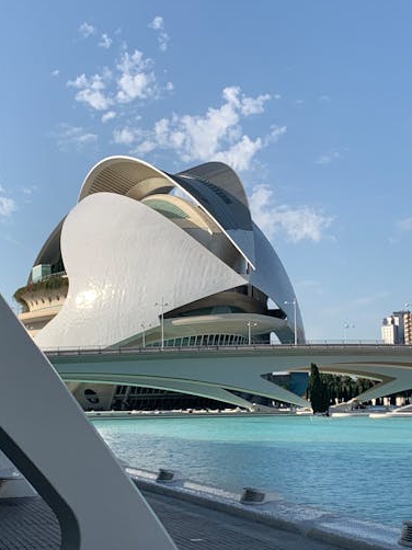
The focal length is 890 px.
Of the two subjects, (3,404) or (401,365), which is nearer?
(3,404)

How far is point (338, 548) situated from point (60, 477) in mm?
3345

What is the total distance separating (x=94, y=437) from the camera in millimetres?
6497

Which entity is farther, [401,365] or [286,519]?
[401,365]

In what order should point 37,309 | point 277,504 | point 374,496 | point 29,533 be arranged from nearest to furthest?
point 29,533, point 277,504, point 374,496, point 37,309

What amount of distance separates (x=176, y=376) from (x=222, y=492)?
37758 millimetres

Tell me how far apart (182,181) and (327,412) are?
20534 mm

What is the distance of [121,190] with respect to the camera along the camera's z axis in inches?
2784

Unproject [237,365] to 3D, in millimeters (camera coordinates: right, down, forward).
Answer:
(1784, 5170, 50734)

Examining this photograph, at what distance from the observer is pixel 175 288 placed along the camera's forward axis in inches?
2366

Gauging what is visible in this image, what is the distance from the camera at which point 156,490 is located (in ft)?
43.2

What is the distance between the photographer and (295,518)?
9.81 metres

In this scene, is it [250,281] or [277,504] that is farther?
[250,281]

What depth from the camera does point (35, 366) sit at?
639 centimetres

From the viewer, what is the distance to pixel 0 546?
8.58 m

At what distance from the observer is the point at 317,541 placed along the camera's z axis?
891 cm

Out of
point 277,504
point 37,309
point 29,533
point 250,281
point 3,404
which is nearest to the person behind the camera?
point 3,404

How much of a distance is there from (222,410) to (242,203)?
1613cm

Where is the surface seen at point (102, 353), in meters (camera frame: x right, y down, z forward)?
(-5.68, 4.30, 48.54)

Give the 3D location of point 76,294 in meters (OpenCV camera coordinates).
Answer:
(-9.38, 1.39, 64.04)

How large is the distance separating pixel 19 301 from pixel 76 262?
13.7 meters

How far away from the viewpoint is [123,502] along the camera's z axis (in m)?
6.68

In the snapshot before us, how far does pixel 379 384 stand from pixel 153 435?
29.9 m
